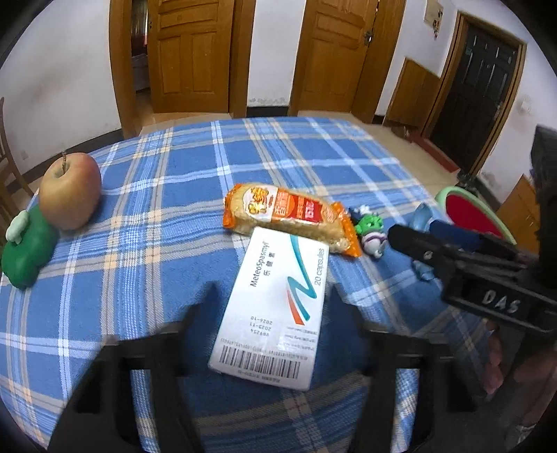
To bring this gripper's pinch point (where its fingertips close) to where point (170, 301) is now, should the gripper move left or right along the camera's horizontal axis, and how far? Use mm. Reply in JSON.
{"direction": "left", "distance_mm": 65}

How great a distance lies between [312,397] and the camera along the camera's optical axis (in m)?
0.09

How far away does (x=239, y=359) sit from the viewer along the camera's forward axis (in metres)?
0.08

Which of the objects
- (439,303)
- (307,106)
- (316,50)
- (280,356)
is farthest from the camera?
(307,106)

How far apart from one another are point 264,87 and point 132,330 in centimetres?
170.0

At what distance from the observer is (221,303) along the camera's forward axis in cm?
11.8

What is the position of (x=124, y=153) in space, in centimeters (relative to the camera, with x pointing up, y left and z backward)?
(10.0, 19.6, -21.2)

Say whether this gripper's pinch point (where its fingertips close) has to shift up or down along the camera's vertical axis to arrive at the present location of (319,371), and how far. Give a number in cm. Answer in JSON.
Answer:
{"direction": "down", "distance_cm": 4.4}

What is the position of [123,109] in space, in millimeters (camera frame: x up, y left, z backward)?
(872, 1101, -1060)

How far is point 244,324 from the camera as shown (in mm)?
95

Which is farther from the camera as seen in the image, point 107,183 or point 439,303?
point 107,183

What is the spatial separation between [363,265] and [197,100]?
193.5cm

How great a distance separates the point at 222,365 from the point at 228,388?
23 mm

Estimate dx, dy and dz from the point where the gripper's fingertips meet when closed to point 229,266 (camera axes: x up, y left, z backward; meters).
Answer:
(0.011, 0.030, -0.005)

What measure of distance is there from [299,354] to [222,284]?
0.06 m

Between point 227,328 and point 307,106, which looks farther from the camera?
point 307,106

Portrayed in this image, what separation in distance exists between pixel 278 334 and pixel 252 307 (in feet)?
0.06

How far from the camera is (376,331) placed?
7.2 centimetres

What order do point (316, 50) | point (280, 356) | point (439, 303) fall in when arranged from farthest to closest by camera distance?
point (316, 50), point (439, 303), point (280, 356)

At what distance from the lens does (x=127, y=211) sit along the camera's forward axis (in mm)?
154

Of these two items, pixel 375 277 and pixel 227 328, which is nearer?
pixel 227 328

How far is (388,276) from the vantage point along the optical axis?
0.472ft

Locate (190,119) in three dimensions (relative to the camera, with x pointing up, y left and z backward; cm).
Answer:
(92.5, 71.5, -151.2)

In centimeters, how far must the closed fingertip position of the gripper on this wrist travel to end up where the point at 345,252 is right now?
5.4

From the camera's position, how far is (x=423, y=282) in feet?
0.47

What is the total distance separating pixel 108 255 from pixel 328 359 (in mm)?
168

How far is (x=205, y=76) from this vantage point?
1.35 metres
